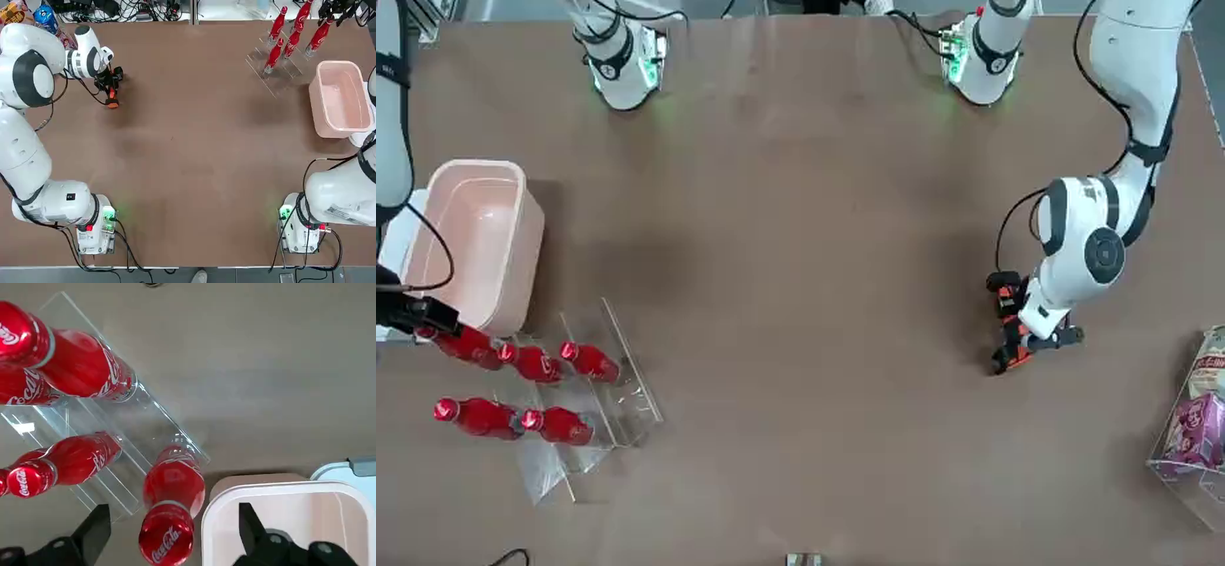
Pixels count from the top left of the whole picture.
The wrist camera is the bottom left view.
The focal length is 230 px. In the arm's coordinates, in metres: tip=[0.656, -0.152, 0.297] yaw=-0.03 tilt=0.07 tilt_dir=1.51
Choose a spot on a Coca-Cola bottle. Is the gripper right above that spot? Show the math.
Coca-Cola bottle: pixel (170, 506)
Spot straight below the gripper: (176, 505)
Offset right in the picture ≈ -0.001 m
Offset up in the picture ≈ 0.012 m
Picture right, in the arm's axes = (cos(yaw), sin(yaw)) = (cos(-0.03), sin(-0.03)) = (1.000, -0.030)
Picture up, in the arm's axes = (-sin(yaw), cos(yaw)) = (0.030, 1.000)
Move = offset right · picture right + offset up · picture up = -0.001 · (1.000, -0.030) + 0.012 · (0.030, 1.000) = (-0.001, 0.012) m
Target = tip + move = (0.656, -0.152) + (-0.001, 0.012) = (0.655, -0.140) m
Length of the move = √((-0.001)² + 0.012²) = 0.012 m
Lined up (within 0.02 m)? 0.012 < 0.02, so yes
